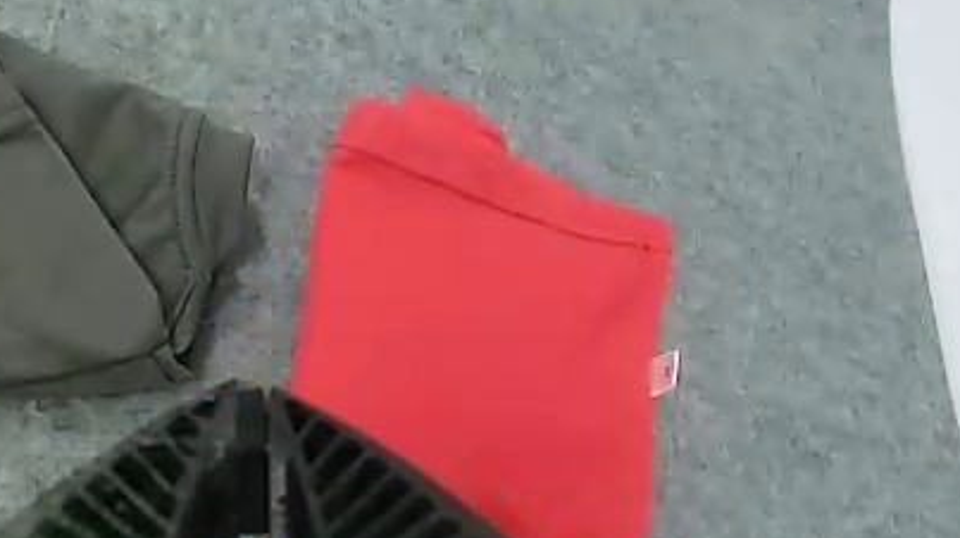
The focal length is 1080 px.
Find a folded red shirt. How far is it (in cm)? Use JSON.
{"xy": [477, 327], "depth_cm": 40.4}
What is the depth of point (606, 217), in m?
0.451
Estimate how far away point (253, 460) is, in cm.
12.8
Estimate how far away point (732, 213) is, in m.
0.541
